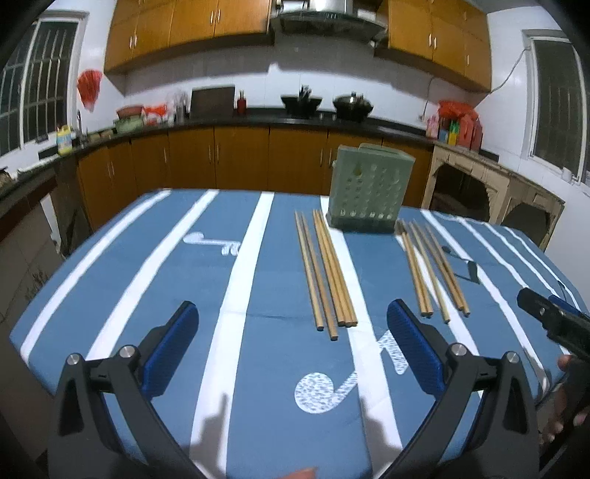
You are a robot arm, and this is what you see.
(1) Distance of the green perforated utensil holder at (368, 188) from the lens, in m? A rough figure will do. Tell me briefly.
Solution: The distance between the lens and the green perforated utensil holder at (368, 188) is 0.35 m.
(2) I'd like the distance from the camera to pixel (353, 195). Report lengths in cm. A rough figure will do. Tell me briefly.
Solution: The depth of pixel (353, 195) is 36 cm.
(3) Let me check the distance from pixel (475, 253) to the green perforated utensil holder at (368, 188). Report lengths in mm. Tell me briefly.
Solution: As the crow flies, pixel (475, 253) to the green perforated utensil holder at (368, 188) is 272 mm.
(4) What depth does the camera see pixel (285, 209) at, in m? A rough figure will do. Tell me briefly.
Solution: Measured from the camera, pixel (285, 209) is 0.44 m away.
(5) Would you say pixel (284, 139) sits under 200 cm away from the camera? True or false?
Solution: True
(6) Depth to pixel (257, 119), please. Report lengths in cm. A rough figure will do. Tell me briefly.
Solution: Measured from the camera, pixel (257, 119) is 138 cm away.
